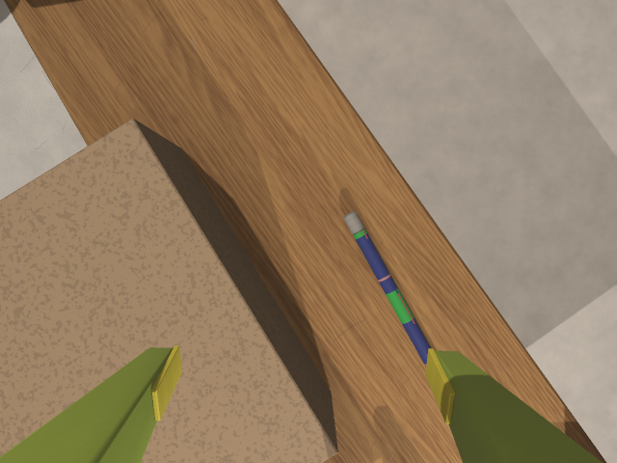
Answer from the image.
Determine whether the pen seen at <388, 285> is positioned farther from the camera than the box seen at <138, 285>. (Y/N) Y.
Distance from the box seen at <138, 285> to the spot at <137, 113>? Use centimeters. 13.9cm.
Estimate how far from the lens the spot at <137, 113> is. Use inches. 11.4in.
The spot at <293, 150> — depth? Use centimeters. 28.8cm.
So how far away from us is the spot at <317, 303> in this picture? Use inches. 11.3in.
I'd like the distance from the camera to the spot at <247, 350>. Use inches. 8.2in.
